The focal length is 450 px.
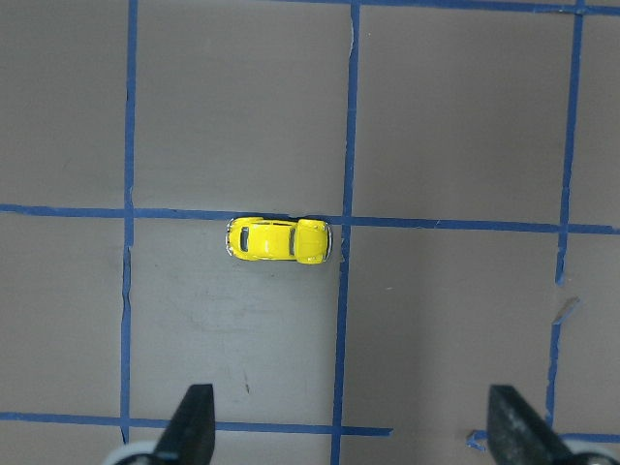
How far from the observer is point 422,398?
0.510m

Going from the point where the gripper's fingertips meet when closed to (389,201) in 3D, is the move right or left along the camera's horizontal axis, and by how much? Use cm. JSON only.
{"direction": "right", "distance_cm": 7.3}

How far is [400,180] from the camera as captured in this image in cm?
49.7

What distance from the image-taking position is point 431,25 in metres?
0.488

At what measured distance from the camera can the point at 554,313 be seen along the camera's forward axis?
0.504 meters

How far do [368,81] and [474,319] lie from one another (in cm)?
28.9

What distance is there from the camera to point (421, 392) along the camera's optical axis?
51.0cm

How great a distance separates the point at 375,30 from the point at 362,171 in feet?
0.503

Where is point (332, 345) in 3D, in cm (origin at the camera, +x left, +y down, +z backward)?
(-2.3, 12.5, -50.7)

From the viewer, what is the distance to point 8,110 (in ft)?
1.612

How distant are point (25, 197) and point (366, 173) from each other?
1.242ft

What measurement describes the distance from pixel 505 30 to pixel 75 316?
0.571 meters

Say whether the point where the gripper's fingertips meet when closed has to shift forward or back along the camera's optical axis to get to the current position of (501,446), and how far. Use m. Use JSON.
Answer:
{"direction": "back", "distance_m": 0.026}

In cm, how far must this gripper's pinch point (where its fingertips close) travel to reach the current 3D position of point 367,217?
35.1

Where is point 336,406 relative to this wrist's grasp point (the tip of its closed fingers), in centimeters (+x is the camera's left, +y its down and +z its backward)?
(-1.5, 13.8, -35.0)

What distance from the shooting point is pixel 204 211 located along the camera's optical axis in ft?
1.638

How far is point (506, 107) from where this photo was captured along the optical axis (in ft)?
1.616

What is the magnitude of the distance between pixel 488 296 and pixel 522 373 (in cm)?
9.6

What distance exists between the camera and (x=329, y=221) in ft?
1.640

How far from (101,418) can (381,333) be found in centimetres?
33.3

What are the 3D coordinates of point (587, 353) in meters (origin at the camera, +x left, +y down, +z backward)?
(-0.311, 0.134, -0.507)

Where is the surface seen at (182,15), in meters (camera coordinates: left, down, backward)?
(0.141, -0.238, -0.487)
